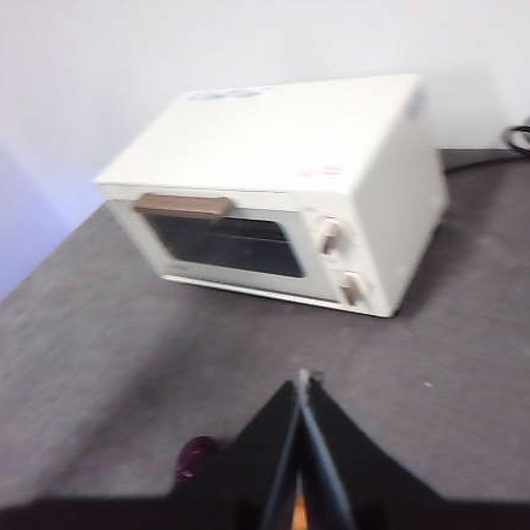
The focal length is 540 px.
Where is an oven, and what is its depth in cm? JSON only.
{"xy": [283, 201], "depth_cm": 53.3}
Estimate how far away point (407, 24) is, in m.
0.708
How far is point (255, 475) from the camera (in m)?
0.085
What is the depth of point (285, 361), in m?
0.639
